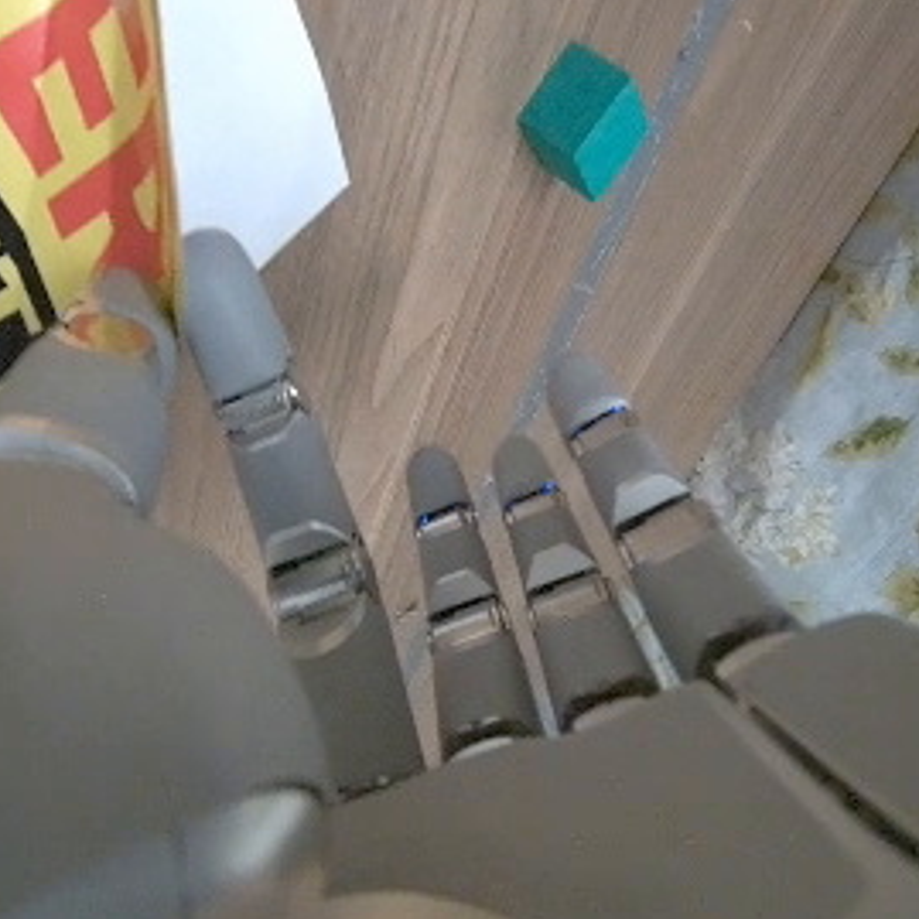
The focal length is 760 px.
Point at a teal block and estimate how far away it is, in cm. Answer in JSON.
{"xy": [579, 114], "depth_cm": 22.6}
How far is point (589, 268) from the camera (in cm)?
31.5
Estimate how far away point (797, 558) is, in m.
0.529
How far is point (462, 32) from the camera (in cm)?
20.5
